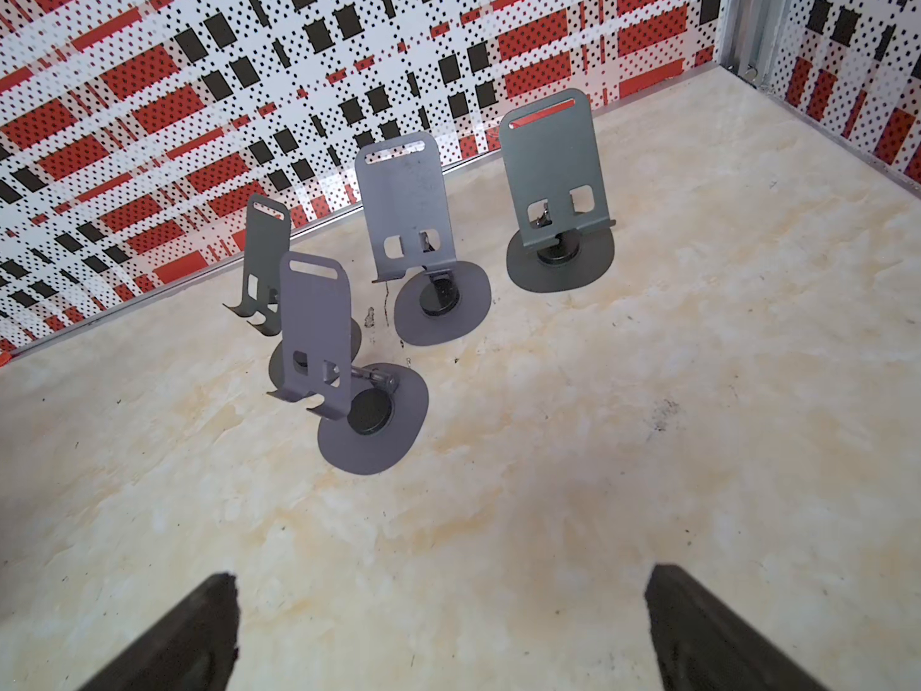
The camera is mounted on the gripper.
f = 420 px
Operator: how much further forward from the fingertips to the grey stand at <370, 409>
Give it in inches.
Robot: 7.8in.
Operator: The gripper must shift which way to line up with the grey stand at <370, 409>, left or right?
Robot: Left.
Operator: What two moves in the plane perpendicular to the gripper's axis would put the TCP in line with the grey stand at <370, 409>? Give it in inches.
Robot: 1.9in to the left / 3.1in down.
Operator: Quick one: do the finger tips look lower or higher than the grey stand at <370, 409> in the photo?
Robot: Lower.
